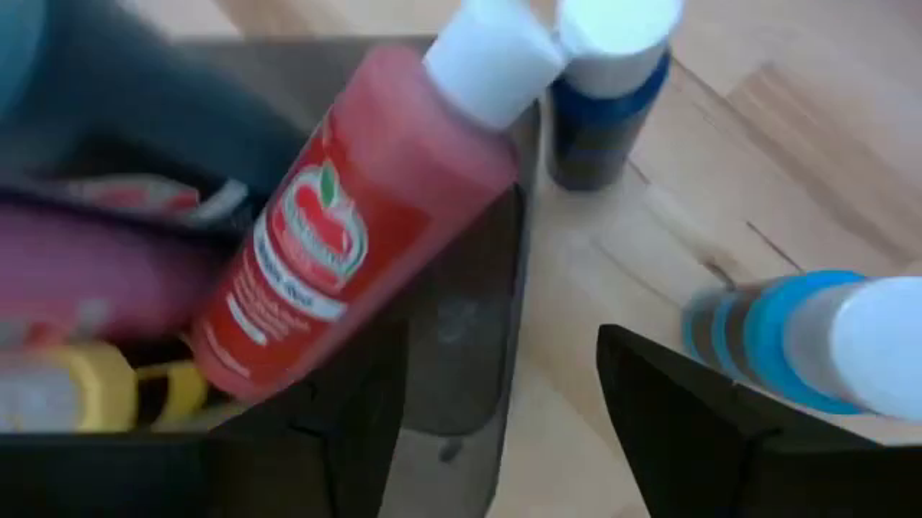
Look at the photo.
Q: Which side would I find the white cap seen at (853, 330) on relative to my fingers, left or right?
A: right
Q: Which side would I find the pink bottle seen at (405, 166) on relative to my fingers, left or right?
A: left
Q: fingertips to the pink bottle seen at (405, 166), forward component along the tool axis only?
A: about 0.013 metres
